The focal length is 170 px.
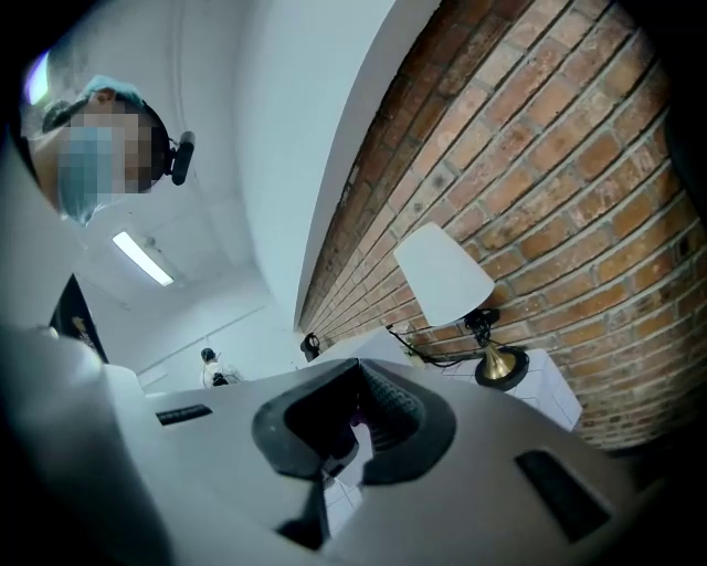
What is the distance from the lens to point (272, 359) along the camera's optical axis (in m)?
2.550

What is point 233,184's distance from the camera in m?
1.549

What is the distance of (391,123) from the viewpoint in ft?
1.107

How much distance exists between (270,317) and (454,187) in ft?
10.725

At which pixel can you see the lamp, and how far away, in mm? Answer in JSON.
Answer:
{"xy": [444, 278], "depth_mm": 272}

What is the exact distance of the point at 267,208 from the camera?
0.968 metres

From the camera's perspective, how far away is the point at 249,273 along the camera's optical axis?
3.052m

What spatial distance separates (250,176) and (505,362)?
1.713 metres

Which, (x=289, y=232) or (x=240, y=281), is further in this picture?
(x=240, y=281)

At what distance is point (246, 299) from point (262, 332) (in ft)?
2.372

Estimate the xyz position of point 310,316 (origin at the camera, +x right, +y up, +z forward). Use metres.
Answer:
(-0.530, -0.443, 1.815)

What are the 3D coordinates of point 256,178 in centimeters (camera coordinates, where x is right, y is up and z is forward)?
(-68.6, 67.1, 93.3)

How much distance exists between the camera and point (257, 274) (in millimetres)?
3085

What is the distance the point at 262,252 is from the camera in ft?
6.111

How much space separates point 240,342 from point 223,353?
0.382m

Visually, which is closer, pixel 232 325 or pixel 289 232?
pixel 289 232

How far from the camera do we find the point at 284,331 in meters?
2.808

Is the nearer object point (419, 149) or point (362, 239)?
point (419, 149)
